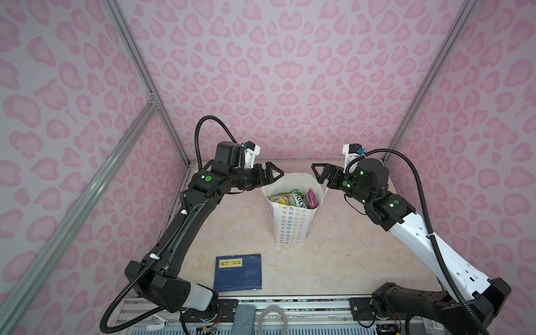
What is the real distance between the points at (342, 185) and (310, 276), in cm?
42.8
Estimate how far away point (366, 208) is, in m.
0.54
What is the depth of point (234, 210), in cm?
102.7
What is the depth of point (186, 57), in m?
0.84
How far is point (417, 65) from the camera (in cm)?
87.3
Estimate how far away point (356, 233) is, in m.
0.94
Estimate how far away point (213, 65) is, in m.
0.87
